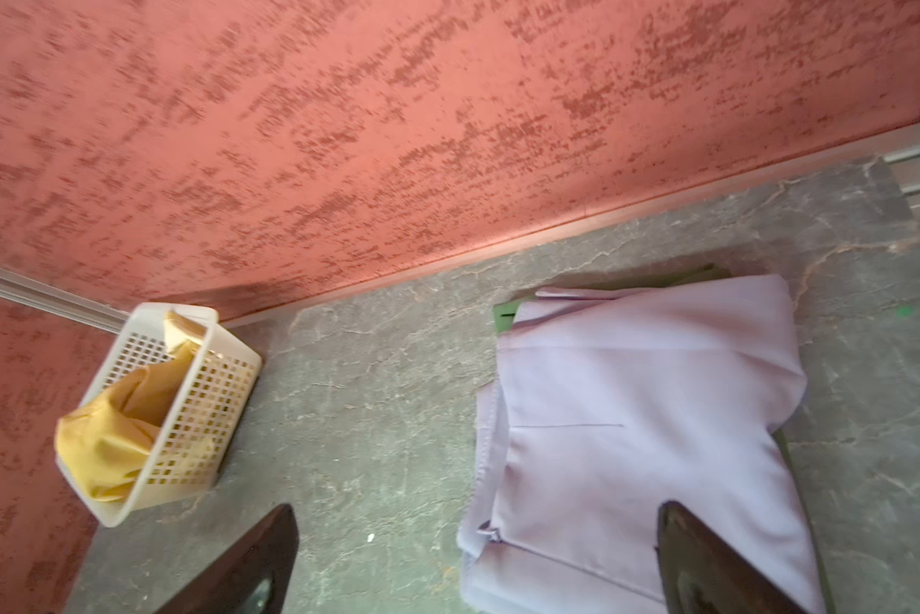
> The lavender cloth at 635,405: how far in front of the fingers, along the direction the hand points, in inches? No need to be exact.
About 5 in.
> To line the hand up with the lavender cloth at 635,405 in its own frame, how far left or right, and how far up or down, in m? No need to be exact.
0.11 m right, 0.06 m down.
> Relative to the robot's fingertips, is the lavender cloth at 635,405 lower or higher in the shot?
Higher.
